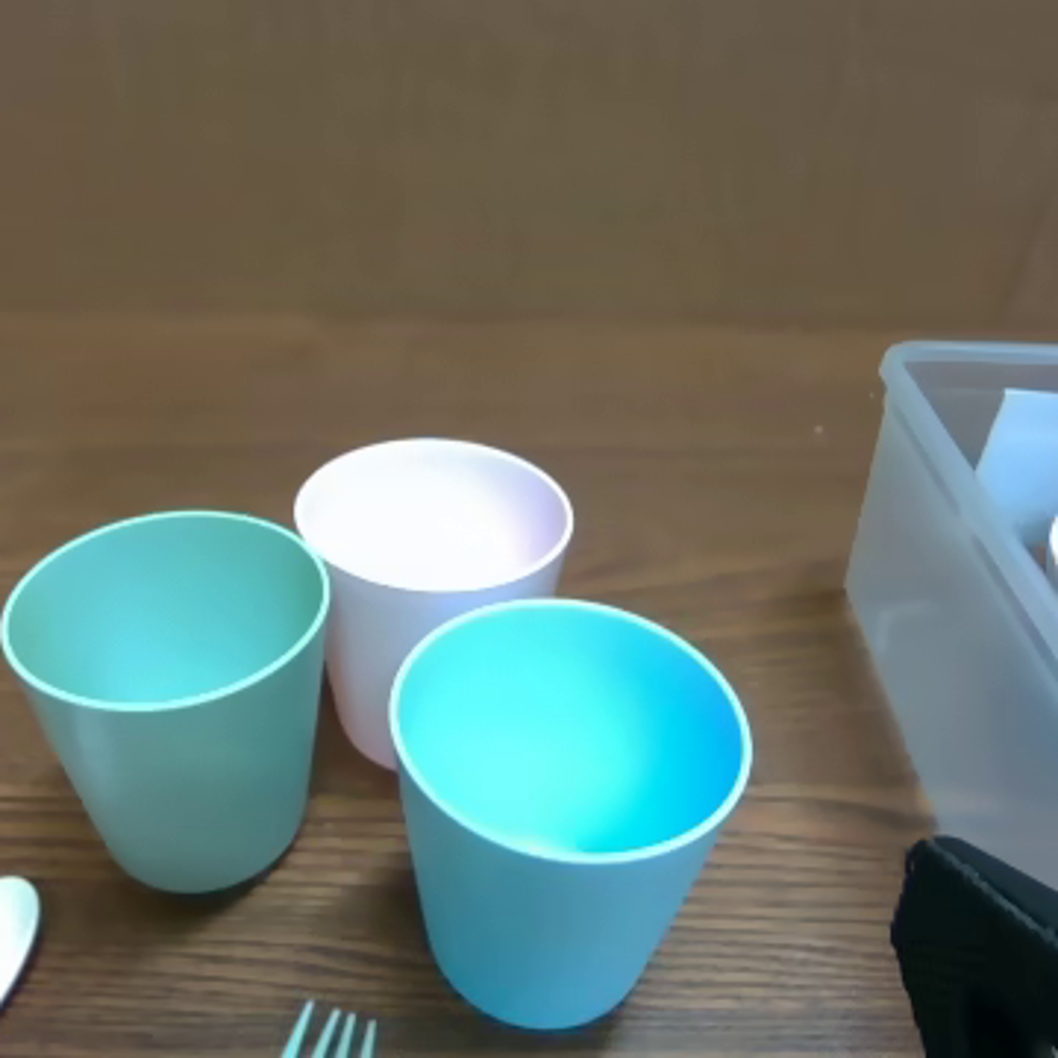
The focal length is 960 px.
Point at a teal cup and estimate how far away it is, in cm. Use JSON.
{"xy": [163, 618], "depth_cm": 27.5}
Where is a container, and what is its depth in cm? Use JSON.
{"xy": [1027, 424], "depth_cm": 33.2}
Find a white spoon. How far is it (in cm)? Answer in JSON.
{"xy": [1, 906], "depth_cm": 24.9}
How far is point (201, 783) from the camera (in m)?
0.223
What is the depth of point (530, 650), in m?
0.241
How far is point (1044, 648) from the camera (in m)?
0.215
